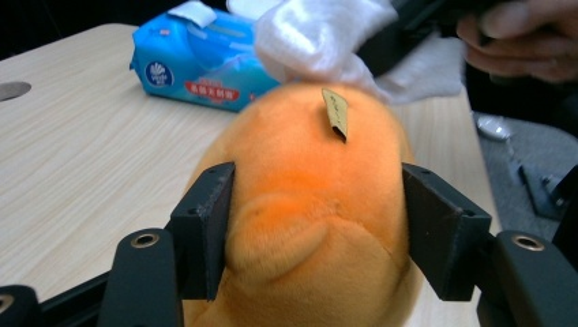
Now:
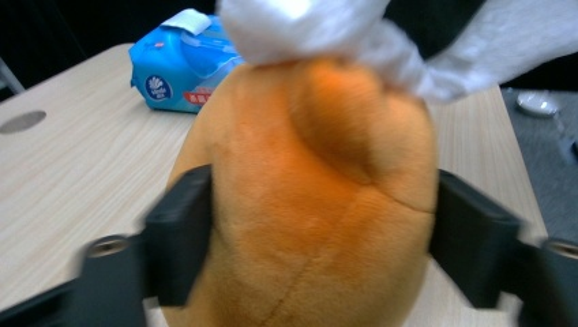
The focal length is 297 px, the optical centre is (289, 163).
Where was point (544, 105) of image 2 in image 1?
[499, 130]
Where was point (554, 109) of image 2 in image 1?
[507, 134]
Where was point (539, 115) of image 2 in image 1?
[495, 138]
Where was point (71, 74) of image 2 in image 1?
[57, 47]
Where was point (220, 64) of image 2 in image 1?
[226, 59]
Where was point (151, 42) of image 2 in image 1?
[157, 29]
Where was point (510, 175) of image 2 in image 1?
[475, 186]
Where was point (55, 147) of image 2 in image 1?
[45, 122]
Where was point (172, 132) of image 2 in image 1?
[170, 119]
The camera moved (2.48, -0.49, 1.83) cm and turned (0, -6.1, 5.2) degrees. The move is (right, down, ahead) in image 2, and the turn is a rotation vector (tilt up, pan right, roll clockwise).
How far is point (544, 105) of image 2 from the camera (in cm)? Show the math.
Match in image 1: (499, 130)
Lens distortion: small
Corrected for the turn = (499, 130) rotated by (0, 6.1, -5.2) degrees = (546, 105)
Shift in x = 546 − 544 = 2 px, too small to triangulate
Depth ≈ 129.3 cm
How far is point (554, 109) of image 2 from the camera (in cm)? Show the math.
Match in image 1: (507, 134)
Lens distortion: small
Corrected for the turn = (507, 134) rotated by (0, 6.1, -5.2) degrees = (556, 108)
Shift in x = 556 − 554 = 2 px, too small to triangulate
Depth ≈ 126.9 cm
